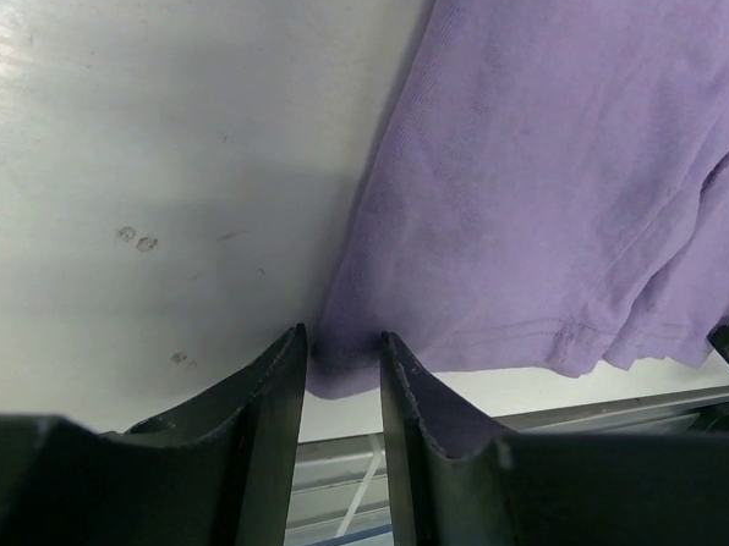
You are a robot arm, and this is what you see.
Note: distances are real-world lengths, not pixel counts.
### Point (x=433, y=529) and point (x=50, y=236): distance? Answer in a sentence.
distance from point (x=433, y=529) to point (x=50, y=236) is roughly 10.0 centimetres

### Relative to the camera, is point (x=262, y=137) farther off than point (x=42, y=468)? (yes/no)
yes

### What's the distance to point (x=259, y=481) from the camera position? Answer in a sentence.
Measured from the camera, point (x=259, y=481) is 9.6 centimetres away.

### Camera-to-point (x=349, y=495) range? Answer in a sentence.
Point (x=349, y=495) lies at roughly 21.8 centimetres from the camera.

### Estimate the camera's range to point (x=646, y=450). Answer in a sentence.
In camera coordinates, point (x=646, y=450) has a depth of 3.3 centimetres.

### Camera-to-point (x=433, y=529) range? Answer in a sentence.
Point (x=433, y=529) has a depth from the camera of 6.2 centimetres.

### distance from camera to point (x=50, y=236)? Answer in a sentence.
Looking through the camera, point (x=50, y=236) is about 10.6 centimetres away.

